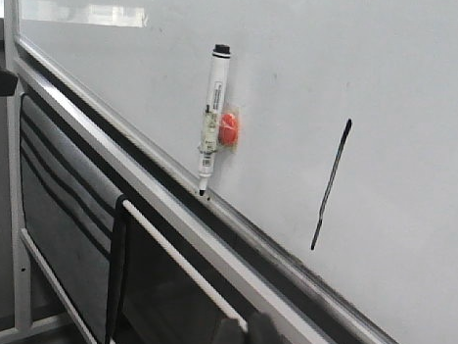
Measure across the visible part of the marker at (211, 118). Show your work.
Physical size ≈ 13.6 cm
Edge pixels: (201, 195), (222, 45)
Apparent size = √((222 - 201)² + (195 - 45)²) = 151 px
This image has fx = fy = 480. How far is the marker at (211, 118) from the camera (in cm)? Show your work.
Depth = focal length × physical size / apparent size = 480 × 13.6 / 151 = 43.2 cm
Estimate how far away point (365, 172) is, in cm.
32.7
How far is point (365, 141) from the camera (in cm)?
32.3
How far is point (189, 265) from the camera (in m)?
0.54
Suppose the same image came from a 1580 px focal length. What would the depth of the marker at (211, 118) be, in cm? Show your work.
Depth = focal length × physical size / apparent size = 1580 × 13.6 / 151 = 142.3 cm
